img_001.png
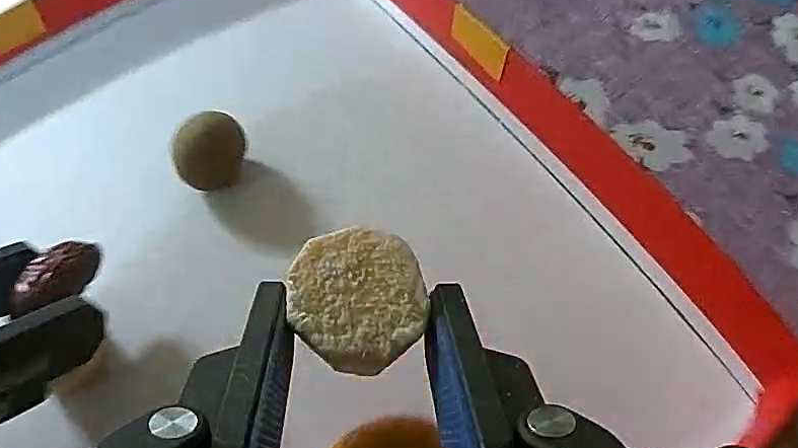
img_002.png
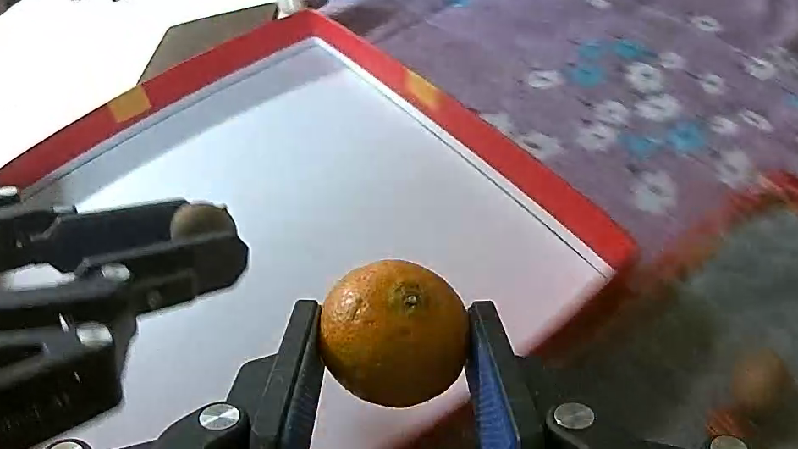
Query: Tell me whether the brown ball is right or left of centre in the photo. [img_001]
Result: Left.
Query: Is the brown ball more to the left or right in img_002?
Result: Right.
